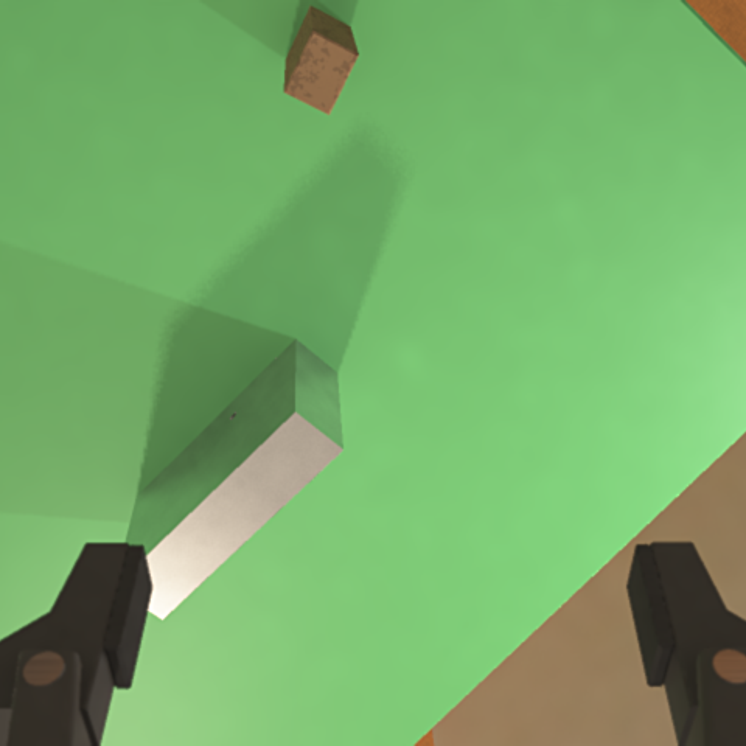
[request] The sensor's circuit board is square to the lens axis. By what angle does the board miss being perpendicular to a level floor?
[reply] 63°
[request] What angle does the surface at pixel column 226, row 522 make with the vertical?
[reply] 90°
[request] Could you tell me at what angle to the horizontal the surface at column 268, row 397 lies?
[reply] 90°
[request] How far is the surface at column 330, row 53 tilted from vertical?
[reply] 89°
